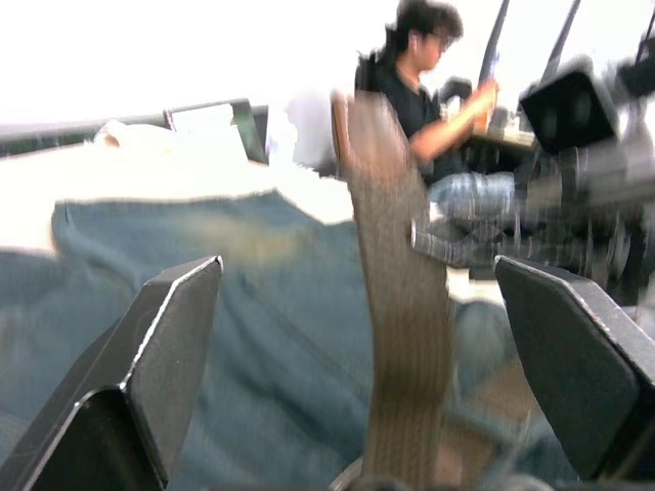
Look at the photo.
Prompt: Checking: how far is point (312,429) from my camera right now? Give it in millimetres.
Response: Looks like 223mm.

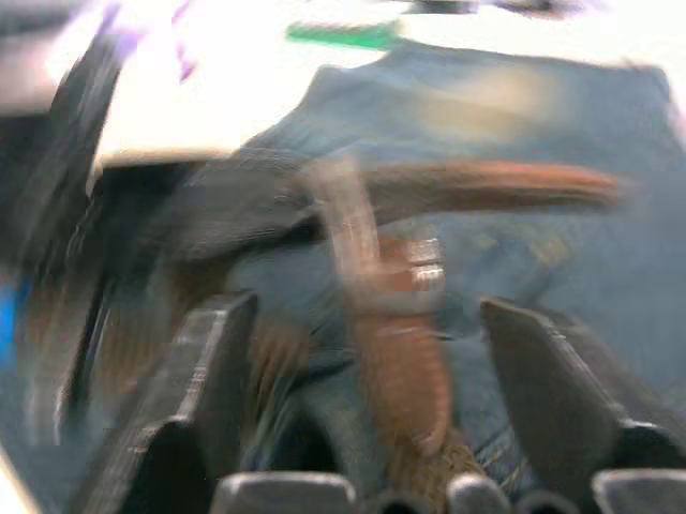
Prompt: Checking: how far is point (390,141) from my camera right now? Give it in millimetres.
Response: Looks like 311mm.

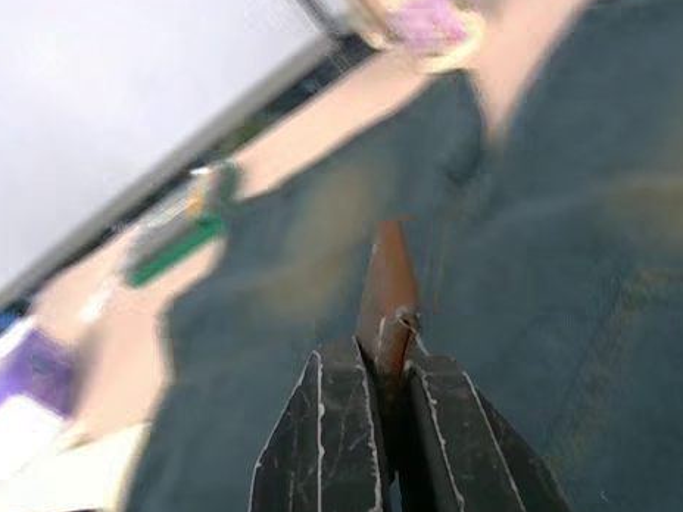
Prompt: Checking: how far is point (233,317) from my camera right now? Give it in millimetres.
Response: Looks like 430mm.

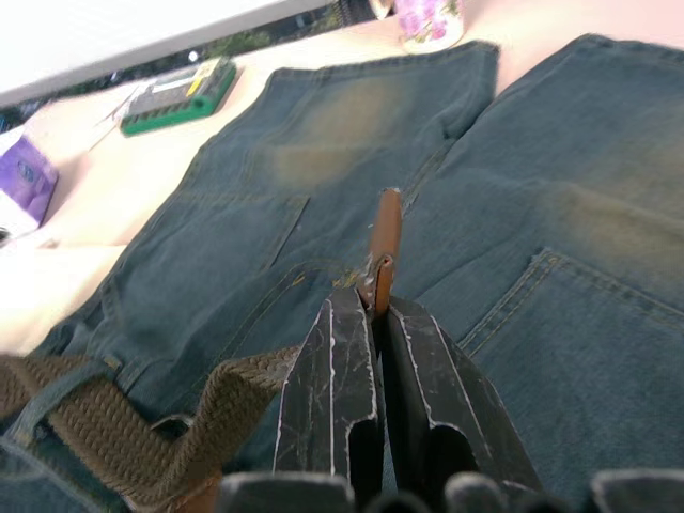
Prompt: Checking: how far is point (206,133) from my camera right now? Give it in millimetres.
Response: Looks like 480mm.

